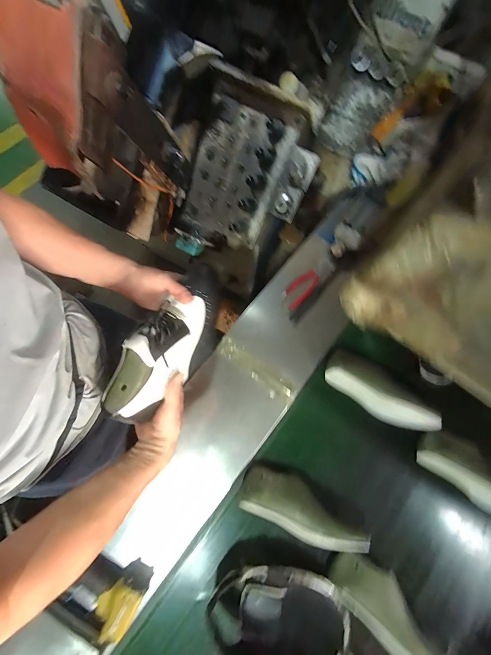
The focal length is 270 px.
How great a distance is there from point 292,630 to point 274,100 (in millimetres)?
1140

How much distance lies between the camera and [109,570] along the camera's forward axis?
0.529 meters

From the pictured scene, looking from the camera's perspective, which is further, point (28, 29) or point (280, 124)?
point (280, 124)

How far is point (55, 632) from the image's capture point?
523 millimetres

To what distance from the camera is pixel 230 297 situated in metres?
1.360

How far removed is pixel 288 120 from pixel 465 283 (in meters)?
0.669

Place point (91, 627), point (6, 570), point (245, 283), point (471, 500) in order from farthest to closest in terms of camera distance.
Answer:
1. point (245, 283)
2. point (471, 500)
3. point (91, 627)
4. point (6, 570)

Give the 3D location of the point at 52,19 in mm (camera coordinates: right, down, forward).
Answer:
(-270, -430, 374)

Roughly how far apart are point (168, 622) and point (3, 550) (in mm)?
553

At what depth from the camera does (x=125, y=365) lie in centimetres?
37.8

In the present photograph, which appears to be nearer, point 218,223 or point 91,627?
point 91,627

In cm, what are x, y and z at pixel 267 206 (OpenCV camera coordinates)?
(6.4, -34.5, 76.8)

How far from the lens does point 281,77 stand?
658mm

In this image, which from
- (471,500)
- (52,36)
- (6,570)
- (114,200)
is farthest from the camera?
(114,200)

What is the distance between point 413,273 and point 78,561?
1.455 ft

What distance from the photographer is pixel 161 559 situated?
555 mm

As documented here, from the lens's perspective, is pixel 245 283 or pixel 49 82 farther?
pixel 245 283

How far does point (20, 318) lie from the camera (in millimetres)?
297

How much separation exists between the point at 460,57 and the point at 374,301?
116.4 cm

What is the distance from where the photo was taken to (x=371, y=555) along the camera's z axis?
57.6 cm

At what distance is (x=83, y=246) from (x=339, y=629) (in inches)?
34.20

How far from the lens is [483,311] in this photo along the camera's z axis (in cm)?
20.1

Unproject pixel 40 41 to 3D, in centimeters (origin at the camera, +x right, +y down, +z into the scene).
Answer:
(-29.3, -40.8, 38.2)
